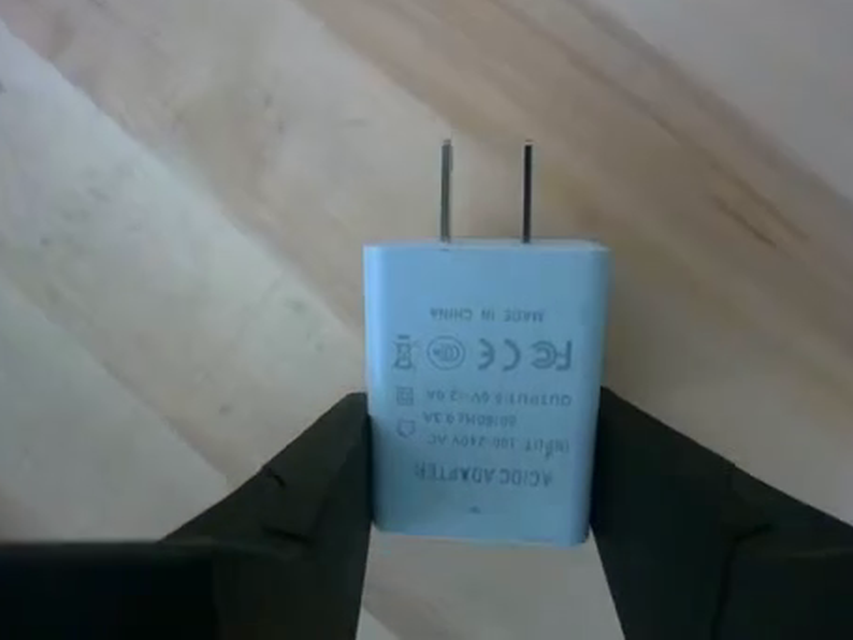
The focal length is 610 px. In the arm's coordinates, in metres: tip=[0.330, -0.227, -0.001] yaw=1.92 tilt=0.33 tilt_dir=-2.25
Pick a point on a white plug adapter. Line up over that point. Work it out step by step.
White plug adapter: pixel (485, 305)
Going straight down, the gripper lands at: (482, 414)
Gap right in the image ≈ 0.002 m
Gap up in the image ≈ 0.021 m
Image right, in the arm's axes = (cos(yaw), sin(yaw)) = (cos(1.92), sin(1.92)) = (-0.342, 0.940)
Image up, in the arm's axes = (-sin(yaw), cos(yaw)) = (-0.940, -0.342)
Move = gap right * image right + gap up * image up = 0.002 * (-0.342, 0.940) + 0.021 * (-0.940, -0.342) = (-0.020, -0.005) m
New position = tip + move = (0.330, -0.227) + (-0.020, -0.005) = (0.310, -0.232) m
Distance to move = sqrt((-0.020)^2 + (-0.005)^2) = 0.021 m
Lined up before moving (within 0.02 m)? 0.021 >= 0.02, so no
